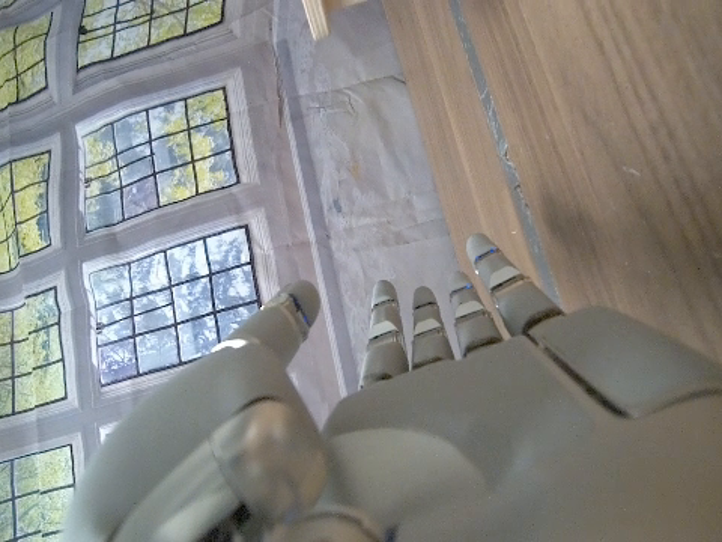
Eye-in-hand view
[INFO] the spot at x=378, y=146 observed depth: 53.2 centimeters
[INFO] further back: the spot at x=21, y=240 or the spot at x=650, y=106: The spot at x=21, y=240
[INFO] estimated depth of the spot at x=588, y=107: 14.9 centimeters
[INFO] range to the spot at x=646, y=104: 11.8 centimeters
